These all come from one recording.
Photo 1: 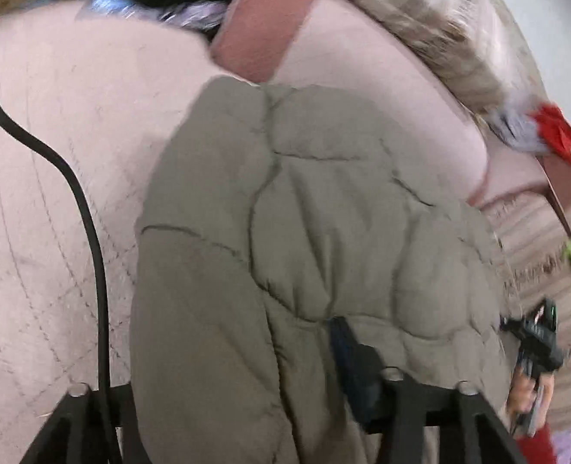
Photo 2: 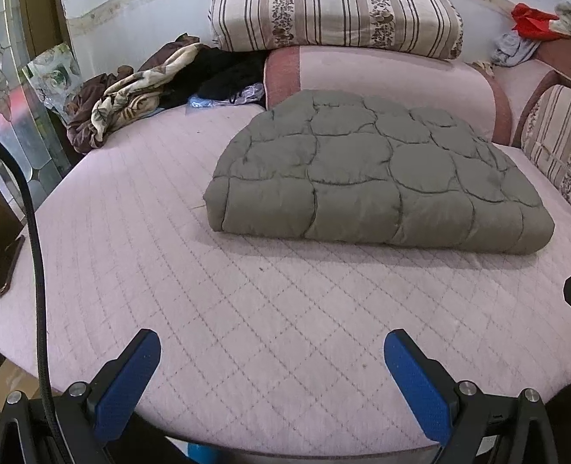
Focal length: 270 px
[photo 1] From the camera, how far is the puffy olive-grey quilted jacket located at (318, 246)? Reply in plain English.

Estimated at 4.7 inches.

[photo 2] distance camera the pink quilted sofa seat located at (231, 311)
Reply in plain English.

I'd say 10.4 inches.

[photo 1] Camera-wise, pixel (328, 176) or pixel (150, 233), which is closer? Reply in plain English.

Pixel (150, 233) is closest.

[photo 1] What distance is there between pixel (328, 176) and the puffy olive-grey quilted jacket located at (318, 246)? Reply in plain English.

It comes to 1.8 inches.

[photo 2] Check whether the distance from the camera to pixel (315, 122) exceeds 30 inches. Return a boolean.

False

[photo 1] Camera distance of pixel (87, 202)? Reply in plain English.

It's roughly 5.6 inches from the lens.

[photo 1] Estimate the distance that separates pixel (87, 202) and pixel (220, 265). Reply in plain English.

It's about 4.8 inches.

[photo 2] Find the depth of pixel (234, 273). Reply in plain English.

Roughly 11.8 inches from the viewpoint.

